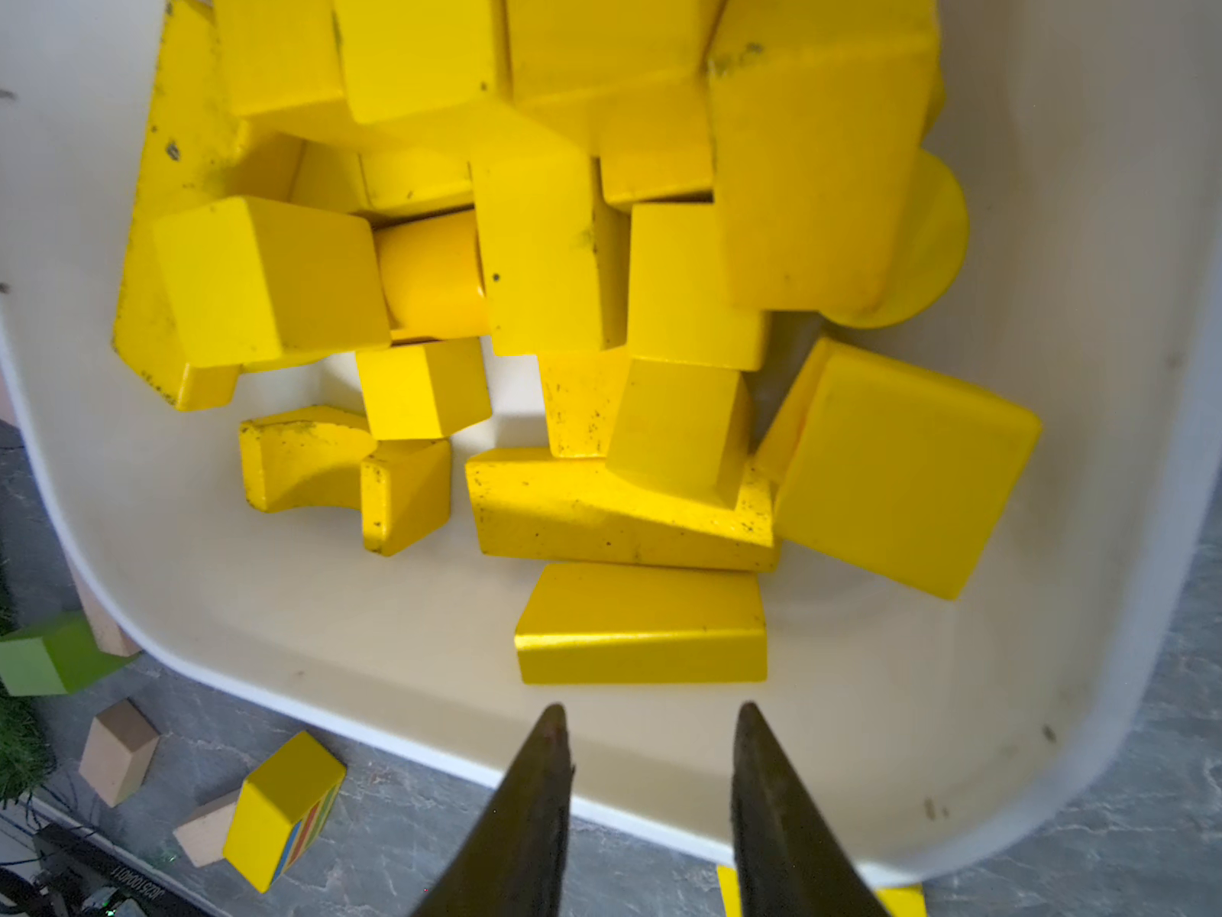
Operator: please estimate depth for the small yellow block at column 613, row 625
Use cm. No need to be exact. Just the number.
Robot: 13
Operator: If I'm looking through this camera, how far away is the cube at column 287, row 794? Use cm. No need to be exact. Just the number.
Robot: 22
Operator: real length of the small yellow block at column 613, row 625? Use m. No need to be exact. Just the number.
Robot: 0.06
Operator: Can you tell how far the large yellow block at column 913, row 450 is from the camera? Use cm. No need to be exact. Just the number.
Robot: 7
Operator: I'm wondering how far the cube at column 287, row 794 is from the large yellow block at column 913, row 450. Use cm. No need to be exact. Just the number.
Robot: 28
